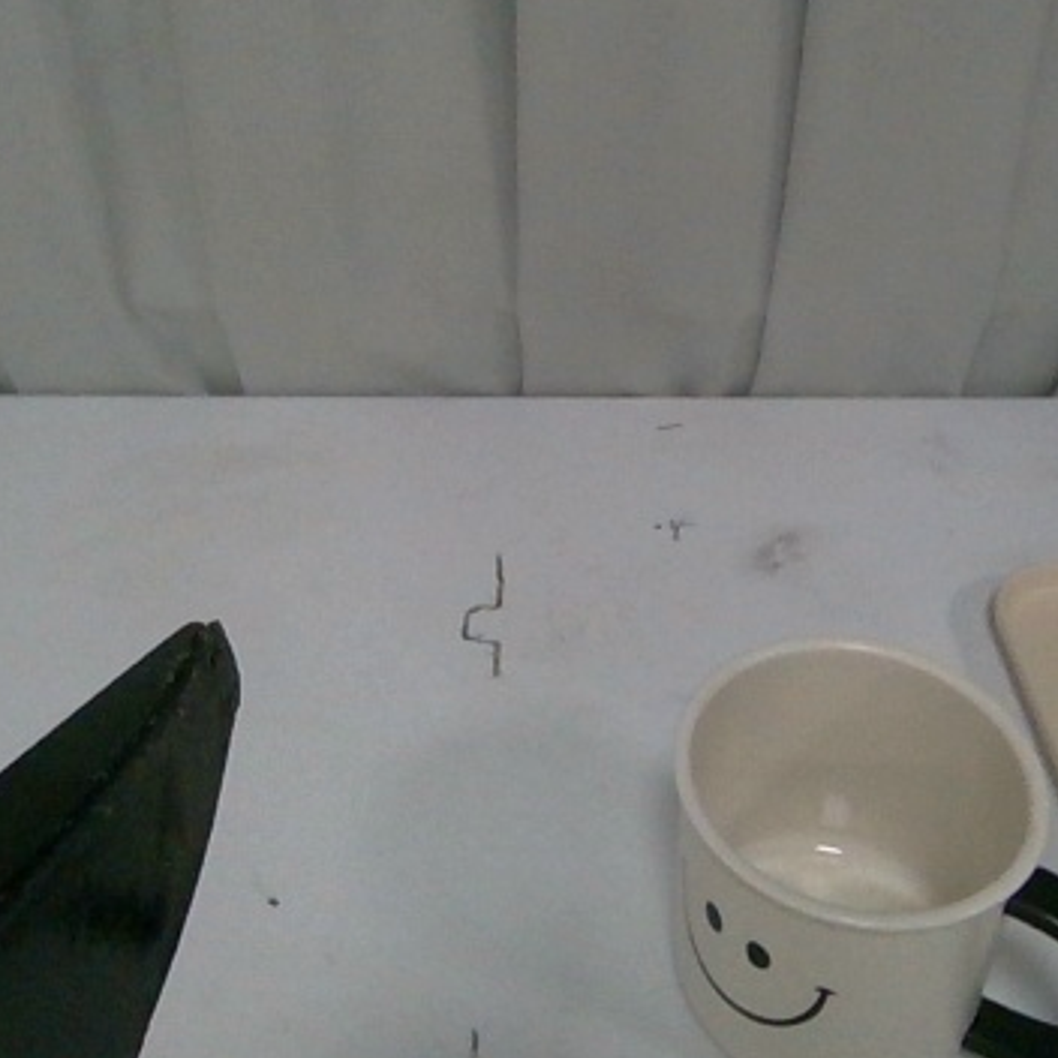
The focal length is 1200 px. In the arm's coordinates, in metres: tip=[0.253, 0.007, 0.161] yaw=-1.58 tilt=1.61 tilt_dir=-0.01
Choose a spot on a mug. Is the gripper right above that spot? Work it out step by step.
Mug: pixel (855, 873)
Where the gripper would land: below the picture
Error right in the picture ≈ 0.082 m
Error up in the picture ≈ 0.187 m
Picture right, in the arm's axes = (cos(yaw), sin(yaw)) = (cos(-1.58), sin(-1.58)) = (-0.009, -1.000)
Picture up, in the arm's axes = (-sin(yaw), cos(yaw)) = (1.000, -0.009)
Move = error right × picture right + error up × picture up = 0.082 × (-0.009, -1.000) + 0.187 × (1.000, -0.009) = (0.186, -0.084) m
Target = tip + move = (0.253, 0.007) + (0.186, -0.084) = (0.439, -0.077) m
Length of the move = √(0.186² + (-0.084)²) = 0.204 m
Lined up (within 0.02 m)? 0.204 ≥ 0.02, so no
